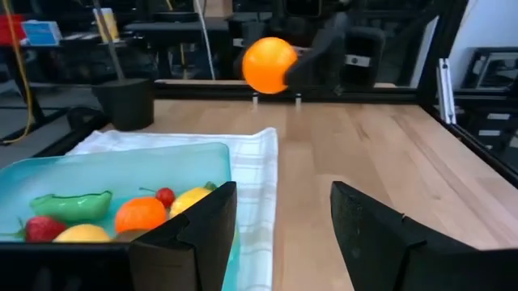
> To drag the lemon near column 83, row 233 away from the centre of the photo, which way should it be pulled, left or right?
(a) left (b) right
(a) left
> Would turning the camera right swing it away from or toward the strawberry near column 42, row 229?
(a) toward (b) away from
(b) away from
